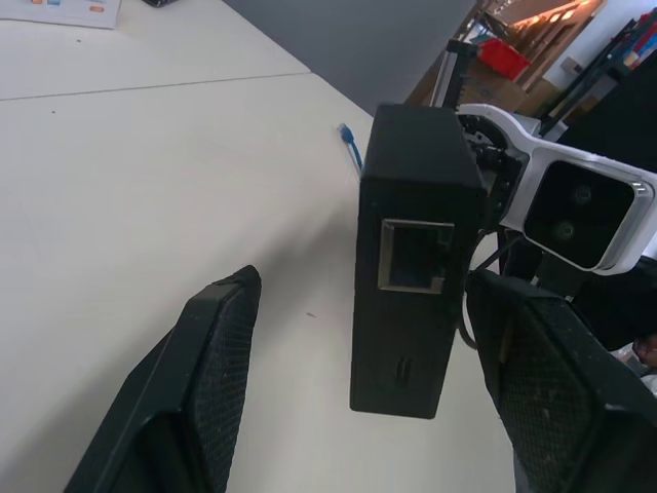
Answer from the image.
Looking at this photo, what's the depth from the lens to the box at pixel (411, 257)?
8.1 centimeters

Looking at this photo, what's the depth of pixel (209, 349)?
6.7 centimeters

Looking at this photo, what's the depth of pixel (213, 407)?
6.7 centimeters

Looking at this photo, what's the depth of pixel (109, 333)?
17.0 centimeters

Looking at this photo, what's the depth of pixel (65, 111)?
25.5 centimeters

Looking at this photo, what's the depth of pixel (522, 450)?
7.7 centimeters

